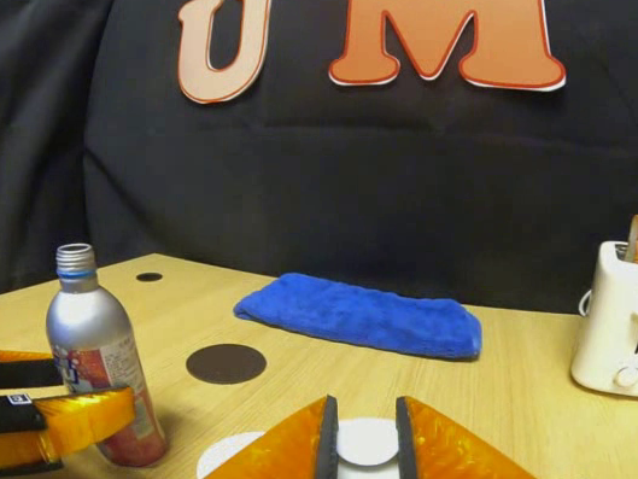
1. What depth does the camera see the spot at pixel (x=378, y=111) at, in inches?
~22.4 in
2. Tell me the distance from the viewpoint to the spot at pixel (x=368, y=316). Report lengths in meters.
~0.528 m
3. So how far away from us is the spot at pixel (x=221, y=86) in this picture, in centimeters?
~71.3 cm
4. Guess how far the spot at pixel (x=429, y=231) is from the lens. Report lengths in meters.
~0.583 m
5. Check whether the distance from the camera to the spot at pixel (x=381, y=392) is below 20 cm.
no
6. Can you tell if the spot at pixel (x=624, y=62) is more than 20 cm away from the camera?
yes
